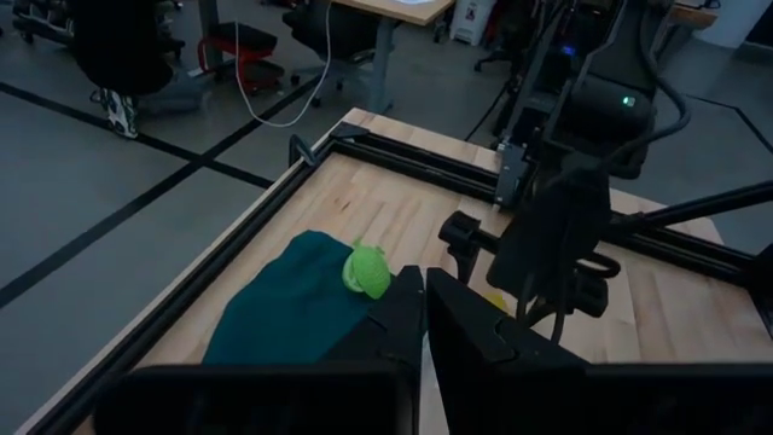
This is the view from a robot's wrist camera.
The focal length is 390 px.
From the wrist camera, does the light green toy at (366, 276) show up left or right of the gripper? Left
